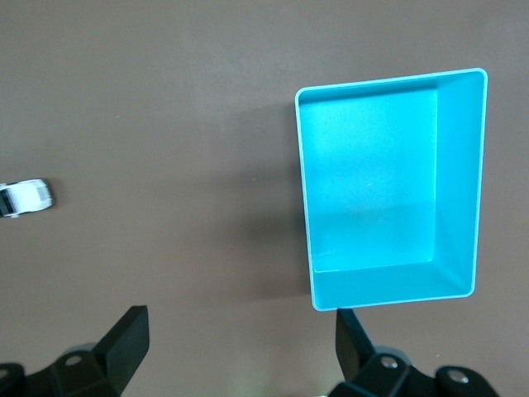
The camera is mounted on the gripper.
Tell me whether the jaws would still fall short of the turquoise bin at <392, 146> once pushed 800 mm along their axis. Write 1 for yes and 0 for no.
0
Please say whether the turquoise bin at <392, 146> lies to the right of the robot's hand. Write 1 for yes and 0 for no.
1
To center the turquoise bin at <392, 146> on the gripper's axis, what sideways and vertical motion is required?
216 mm right and 104 mm up
